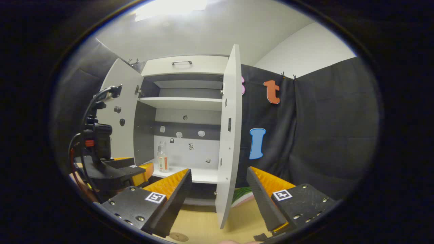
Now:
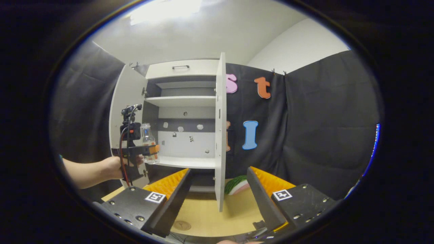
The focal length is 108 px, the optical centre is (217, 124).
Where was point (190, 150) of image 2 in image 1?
[188, 159]
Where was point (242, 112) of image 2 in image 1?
[249, 118]
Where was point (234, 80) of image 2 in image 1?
[242, 82]
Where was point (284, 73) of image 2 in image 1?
[294, 77]
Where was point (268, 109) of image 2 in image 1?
[276, 115]
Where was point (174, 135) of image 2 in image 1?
[171, 141]
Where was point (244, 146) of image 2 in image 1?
[249, 156]
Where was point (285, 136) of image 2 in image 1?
[292, 145]
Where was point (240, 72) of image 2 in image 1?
[248, 74]
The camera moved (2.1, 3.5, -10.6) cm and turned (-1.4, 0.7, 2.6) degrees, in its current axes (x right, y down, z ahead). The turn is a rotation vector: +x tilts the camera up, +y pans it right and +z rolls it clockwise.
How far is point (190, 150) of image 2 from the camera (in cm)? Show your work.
Match in image 1: (188, 159)
Lens distortion: too large to triangulate
Depth by eye ≈ 81.3 cm
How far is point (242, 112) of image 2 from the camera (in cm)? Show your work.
Match in image 1: (249, 118)
Lens distortion: small
Without the rotation = (249, 118) rotated by (1.4, -0.7, -2.6) degrees = (247, 114)
Parallax in x = 247 - 242 = 5 px, too small to triangulate
Depth by eye ≈ 96.7 cm
